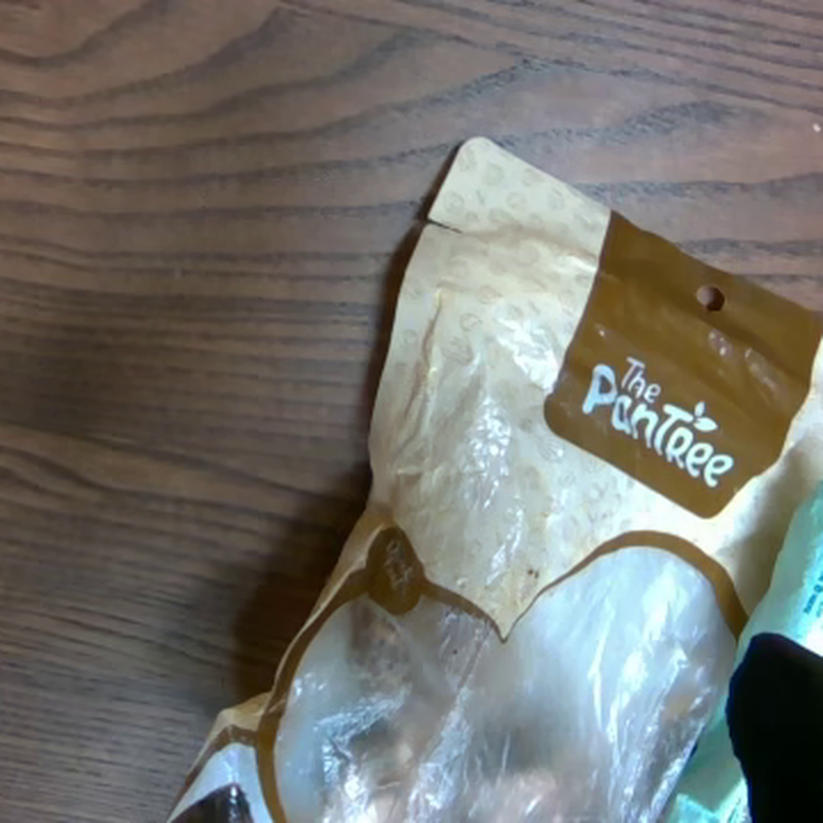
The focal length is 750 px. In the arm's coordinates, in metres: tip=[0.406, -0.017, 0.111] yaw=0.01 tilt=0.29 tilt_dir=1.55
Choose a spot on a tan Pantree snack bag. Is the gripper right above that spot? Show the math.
Tan Pantree snack bag: at (622, 403)
Spot straight below the gripper: (327, 464)
Error right in the picture ≈ 0.072 m
Error up in the picture ≈ 0.022 m
Picture right, in the arm's axes = (cos(yaw), sin(yaw)) = (cos(0.01), sin(0.01)) = (1.000, 0.010)
Picture up, in the arm's axes = (-sin(yaw), cos(yaw)) = (-0.010, 1.000)
Move = error right × picture right + error up × picture up = 0.072 × (1.000, 0.010) + 0.022 × (-0.010, 1.000) = (0.072, 0.023) m
Target = tip + move = (0.406, -0.017) + (0.072, 0.023) = (0.478, 0.006) m
Distance to move = √(0.072² + 0.023²) = 0.076 m
Lined up (within 0.02 m)? 0.076 ≥ 0.02, so no
